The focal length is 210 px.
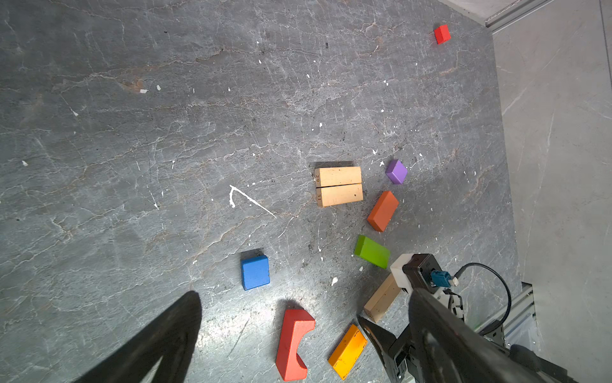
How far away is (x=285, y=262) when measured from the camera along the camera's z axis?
28.3 centimetres

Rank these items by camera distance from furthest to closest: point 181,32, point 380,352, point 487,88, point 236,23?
point 487,88, point 380,352, point 236,23, point 181,32

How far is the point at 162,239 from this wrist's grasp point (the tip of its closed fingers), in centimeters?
19.7

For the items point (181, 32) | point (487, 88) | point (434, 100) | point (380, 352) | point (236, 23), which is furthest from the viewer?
point (487, 88)

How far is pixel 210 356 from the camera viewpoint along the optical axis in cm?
23.6

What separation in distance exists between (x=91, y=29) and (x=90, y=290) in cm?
23.1

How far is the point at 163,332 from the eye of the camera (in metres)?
0.073

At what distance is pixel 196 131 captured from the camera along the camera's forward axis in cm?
24.4

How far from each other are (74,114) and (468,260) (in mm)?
682

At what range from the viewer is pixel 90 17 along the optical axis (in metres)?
0.208

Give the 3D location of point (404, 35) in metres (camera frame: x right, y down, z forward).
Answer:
(0.196, -0.273, 0.431)

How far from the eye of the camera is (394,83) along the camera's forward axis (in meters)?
0.407

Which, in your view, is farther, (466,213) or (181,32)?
(466,213)

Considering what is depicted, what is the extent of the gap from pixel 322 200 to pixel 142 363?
0.246 m

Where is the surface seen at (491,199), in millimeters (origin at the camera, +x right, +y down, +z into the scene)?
(474, 45, 550)

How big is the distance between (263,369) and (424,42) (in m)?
0.613

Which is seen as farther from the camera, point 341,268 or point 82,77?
point 341,268

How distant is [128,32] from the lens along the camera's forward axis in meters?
0.221

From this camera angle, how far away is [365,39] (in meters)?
0.379

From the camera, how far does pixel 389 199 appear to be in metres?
0.360

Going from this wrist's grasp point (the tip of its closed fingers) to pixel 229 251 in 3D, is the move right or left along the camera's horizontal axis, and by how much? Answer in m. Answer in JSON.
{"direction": "left", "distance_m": 0.089}

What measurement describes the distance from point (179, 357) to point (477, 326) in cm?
63.5

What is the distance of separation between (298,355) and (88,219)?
26.4 centimetres

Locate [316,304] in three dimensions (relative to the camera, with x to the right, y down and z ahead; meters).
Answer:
(0.014, 0.162, 0.301)

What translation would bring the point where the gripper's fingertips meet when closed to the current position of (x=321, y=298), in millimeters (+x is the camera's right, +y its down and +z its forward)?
(23, 106, 211)

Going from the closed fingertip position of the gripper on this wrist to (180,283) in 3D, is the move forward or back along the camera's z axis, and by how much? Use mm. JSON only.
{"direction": "forward", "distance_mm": 133}

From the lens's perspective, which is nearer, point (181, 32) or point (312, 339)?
point (181, 32)
